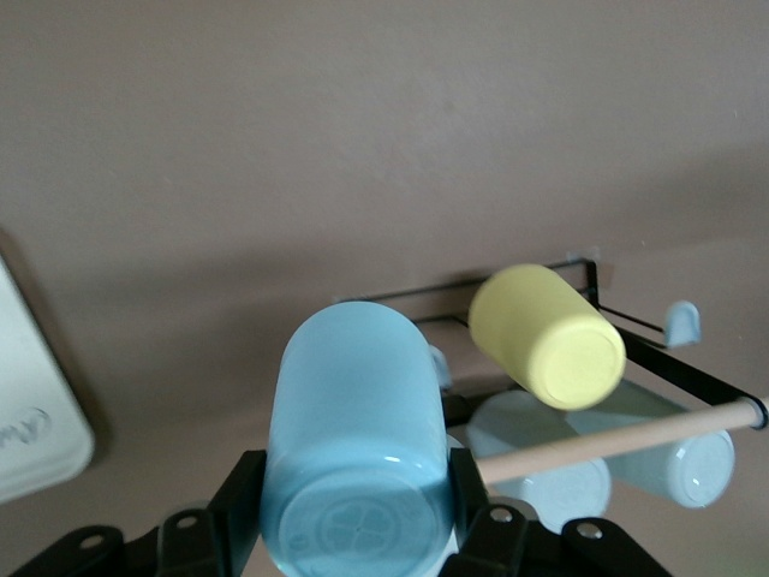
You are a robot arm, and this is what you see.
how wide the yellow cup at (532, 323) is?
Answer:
Approx. 6.4cm
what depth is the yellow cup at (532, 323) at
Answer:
Approx. 27.1cm
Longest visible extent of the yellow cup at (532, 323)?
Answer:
Approx. 10.6cm
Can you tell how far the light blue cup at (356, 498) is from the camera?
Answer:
Approx. 12.8cm
